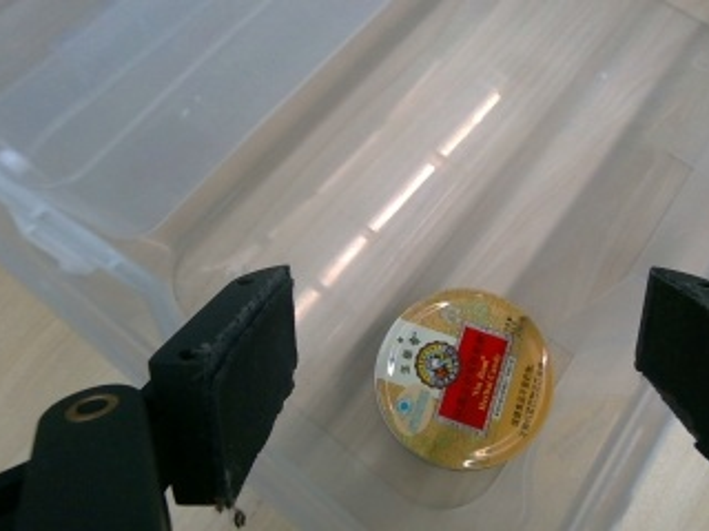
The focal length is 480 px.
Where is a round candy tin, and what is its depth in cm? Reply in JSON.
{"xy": [461, 361], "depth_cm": 18.7}
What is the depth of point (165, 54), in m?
0.26
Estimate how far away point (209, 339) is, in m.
0.07
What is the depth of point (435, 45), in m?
0.27
